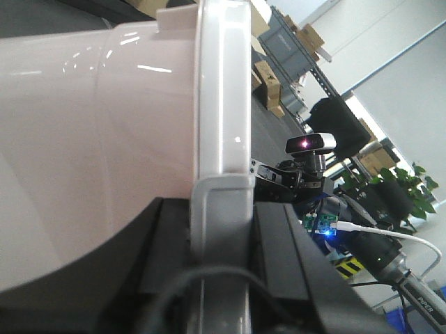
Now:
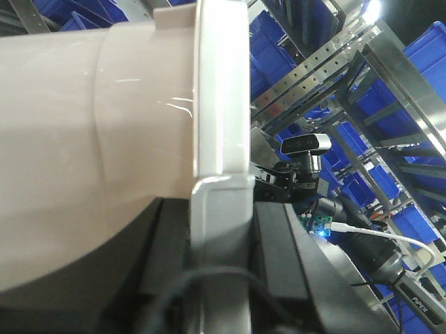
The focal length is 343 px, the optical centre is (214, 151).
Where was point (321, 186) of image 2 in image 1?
[327, 185]
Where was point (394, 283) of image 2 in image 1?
[399, 283]
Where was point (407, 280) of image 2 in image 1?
[412, 280]
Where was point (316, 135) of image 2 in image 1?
[321, 134]
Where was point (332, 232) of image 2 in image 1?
[337, 231]
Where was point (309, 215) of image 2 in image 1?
[315, 214]
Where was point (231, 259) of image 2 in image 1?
moved
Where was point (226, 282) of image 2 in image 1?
moved
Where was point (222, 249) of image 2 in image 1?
moved
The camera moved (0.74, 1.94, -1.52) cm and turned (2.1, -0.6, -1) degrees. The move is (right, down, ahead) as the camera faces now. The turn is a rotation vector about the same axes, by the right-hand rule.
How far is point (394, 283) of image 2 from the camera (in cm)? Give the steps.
Match in image 1: (399, 283)
Lens distortion: small
Without the rotation = (399, 283) rotated by (-2.1, 0.6, 1) degrees = (404, 302)
Disparity in y = 302 - 283 = 19 px
Pixels from centre = 302 - 151 = 151 px
Depth = (focal length × move down - pixels from centre × move ahead) / disparity = (343 × 1.94 - 151 × (-1.52)) / 19 = (665.42 - (-229.52)) / 19 = 894.94 / 19 = 47.1 cm
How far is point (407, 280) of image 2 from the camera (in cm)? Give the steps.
Match in image 1: (412, 280)
Lens distortion: small
Without the rotation = (412, 280) rotated by (-2.1, 0.6, 1) degrees = (417, 299)
Disparity in y = 299 - 280 = 19 px
Pixels from centre = 299 - 151 = 148 px
Depth = (focal length × move down - pixels from centre × move ahead) / disparity = (343 × 1.94 - 148 × (-1.52)) / 19 = (665.42 - (-224.96)) / 19 = 890.38 / 19 = 46.9 cm
